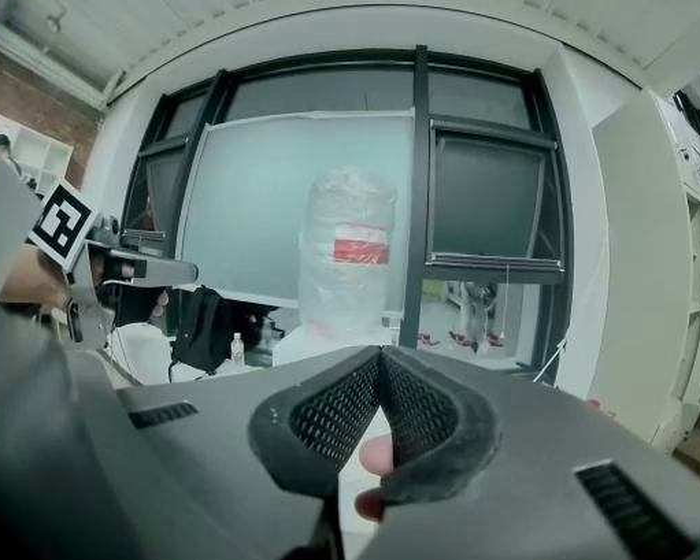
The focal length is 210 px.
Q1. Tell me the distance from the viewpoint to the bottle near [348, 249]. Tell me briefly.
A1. Relative to the camera, the bottle near [348, 249] sits at a depth of 50.5 centimetres.

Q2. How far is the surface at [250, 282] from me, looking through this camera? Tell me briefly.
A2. The surface at [250, 282] is at a depth of 130.1 centimetres.

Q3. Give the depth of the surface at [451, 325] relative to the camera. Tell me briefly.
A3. The surface at [451, 325] lies at roughly 119.2 centimetres from the camera.

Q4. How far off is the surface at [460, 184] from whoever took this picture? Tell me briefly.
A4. In camera coordinates, the surface at [460, 184] has a depth of 99.4 centimetres.

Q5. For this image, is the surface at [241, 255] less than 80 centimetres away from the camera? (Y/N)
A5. N.

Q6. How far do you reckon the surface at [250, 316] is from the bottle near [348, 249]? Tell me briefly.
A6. The Euclidean distance from the surface at [250, 316] to the bottle near [348, 249] measures 118.7 centimetres.

